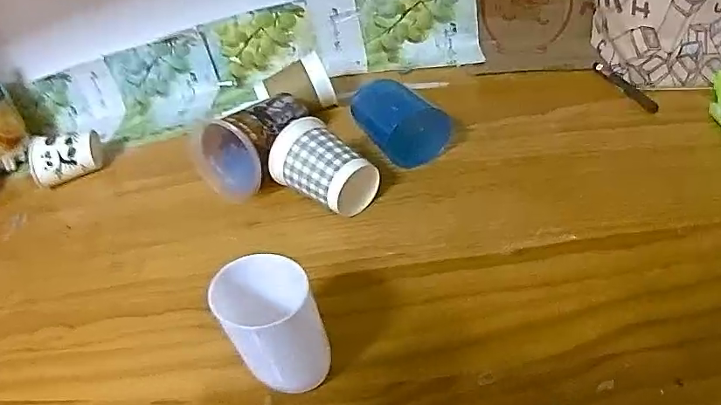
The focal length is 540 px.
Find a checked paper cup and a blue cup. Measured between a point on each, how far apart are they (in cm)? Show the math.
Checked paper cup: pixel (325, 171), depth ~ 45.7 cm
Blue cup: pixel (401, 123), depth ~ 48.4 cm
Offset in the image plane ~ 8.5 cm
Depth offset = 48.4 - 45.7 = 2.7 cm
Straight-line distance = sqrt(offset in the image plane**2 + depth offset**2) = sqrt(8.5**2 + 2.7**2) = 8.9 cm
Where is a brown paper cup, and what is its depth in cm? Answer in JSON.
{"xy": [299, 84], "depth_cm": 57.9}
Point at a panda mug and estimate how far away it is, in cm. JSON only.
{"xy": [65, 158], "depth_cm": 60.0}
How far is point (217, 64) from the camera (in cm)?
69.4
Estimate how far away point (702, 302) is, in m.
0.36
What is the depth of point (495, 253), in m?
0.43
